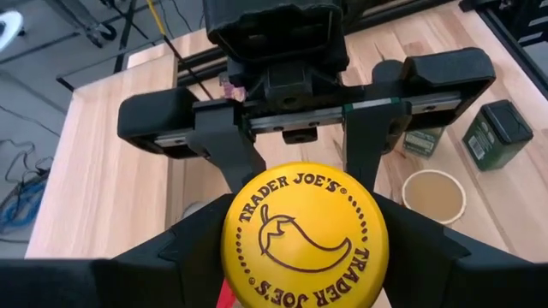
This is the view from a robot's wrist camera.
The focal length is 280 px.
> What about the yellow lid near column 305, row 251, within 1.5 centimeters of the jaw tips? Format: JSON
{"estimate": false}
